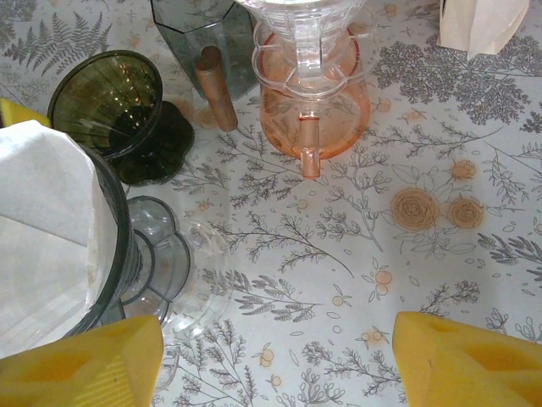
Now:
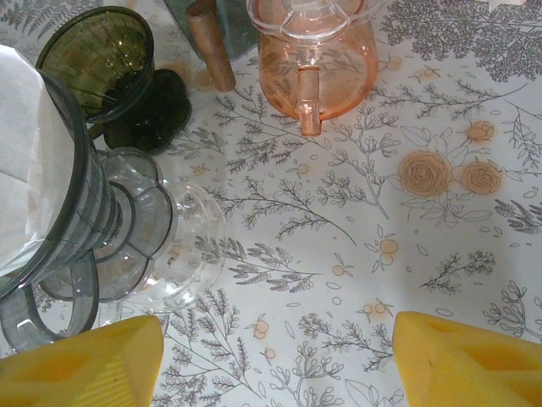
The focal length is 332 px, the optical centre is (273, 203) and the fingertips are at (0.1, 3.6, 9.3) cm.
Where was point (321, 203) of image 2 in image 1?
[320, 236]
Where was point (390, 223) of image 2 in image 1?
[385, 255]
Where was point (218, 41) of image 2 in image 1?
[224, 89]
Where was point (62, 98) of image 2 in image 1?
[108, 181]
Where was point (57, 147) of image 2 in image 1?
[105, 222]
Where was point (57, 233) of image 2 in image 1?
[106, 298]
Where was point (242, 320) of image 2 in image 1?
[249, 349]
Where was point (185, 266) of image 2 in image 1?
[194, 298]
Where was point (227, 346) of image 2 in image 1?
[235, 374]
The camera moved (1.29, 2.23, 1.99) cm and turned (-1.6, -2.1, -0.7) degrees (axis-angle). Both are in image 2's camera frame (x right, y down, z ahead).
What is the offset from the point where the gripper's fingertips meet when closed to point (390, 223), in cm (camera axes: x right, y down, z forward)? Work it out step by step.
In image 1: (385, 255)
Lens distortion: small
With the camera's turn undone = (385, 255) rotated by (1.6, 2.1, 0.7) degrees = (398, 248)
Parallax in y = 248 - 223 = 25 px
Pixels from centre = 248 - 203 = 45 px
Depth = (focal length * move down - pixels from centre * move ahead) / parallax = (332 * 2.23 - 45 * 1.99) / 25 = (740.36 - 89.55) / 25 = 650.81 / 25 = 26.0 cm
Right of the camera = (x - centre x) * depth / focal length = (390 - 273) * 26.0 / 332 = 9.2 cm
Down from the camera = (y - centre y) * depth / focal length = (223 - 203) * 26.0 / 332 = 1.6 cm
Offset = (right, down, depth) - fingertips = (9.2, 1.6, 26.0) - (0.1, 3.6, 9.3) = (9.1, -2.0, 16.7) cm
If I closed now, would that point be between the fingertips? no
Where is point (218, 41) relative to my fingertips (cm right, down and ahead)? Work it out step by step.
In image 1: (224, 89)
Lens distortion: small
With the camera's turn undone = (224, 89) rotated by (1.6, 2.1, 0.7) degrees = (237, 79)
Parallax in y = 79 - 41 = 38 px
Pixels from centre = 79 - 203 = -124 px
Depth = (focal length * move down - pixels from centre * move ahead) / parallax = (332 * 2.23 - (-124) * 1.99) / 38 = (740.36 - (-246.76)) / 38 = 987.12 / 38 = 26.0 cm
Right of the camera = (x - centre x) * depth / focal length = (218 - 273) * 26.0 / 332 = -4.3 cm
Down from the camera = (y - centre y) * depth / focal length = (41 - 203) * 26.0 / 332 = -12.7 cm
Offset = (right, down, depth) - fingertips = (-4.3, -12.7, 26.0) - (0.1, 3.6, 9.3) = (-4.4, -16.3, 16.7) cm
If I closed now, would that point be between the fingertips? no
